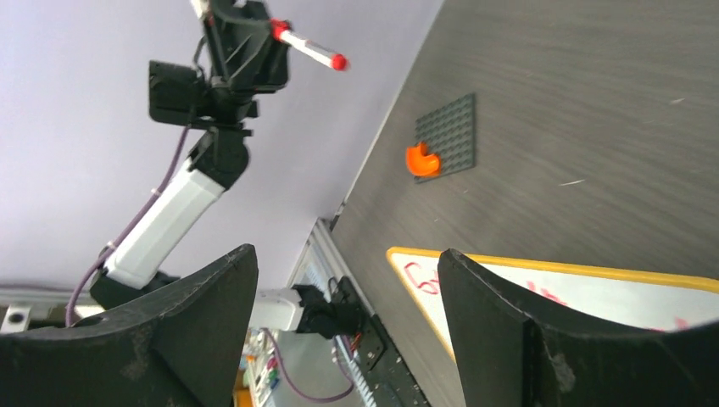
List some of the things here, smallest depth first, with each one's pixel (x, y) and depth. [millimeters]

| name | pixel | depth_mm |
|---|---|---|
| white board with yellow frame | [657, 301] | 217 |
| orange plastic object | [419, 164] | 631 |

